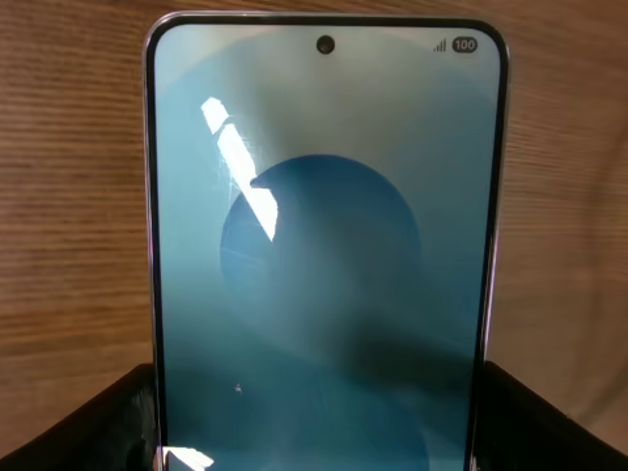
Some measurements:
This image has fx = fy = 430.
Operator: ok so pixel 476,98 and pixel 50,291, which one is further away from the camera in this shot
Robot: pixel 50,291
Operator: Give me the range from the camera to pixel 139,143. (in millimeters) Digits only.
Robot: 125
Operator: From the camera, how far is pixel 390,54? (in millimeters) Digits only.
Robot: 81
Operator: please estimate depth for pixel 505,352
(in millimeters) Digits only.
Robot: 226
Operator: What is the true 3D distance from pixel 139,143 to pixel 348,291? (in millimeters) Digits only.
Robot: 79
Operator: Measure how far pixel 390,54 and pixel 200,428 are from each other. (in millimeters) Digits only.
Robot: 87
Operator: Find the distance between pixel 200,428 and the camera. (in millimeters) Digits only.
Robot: 91
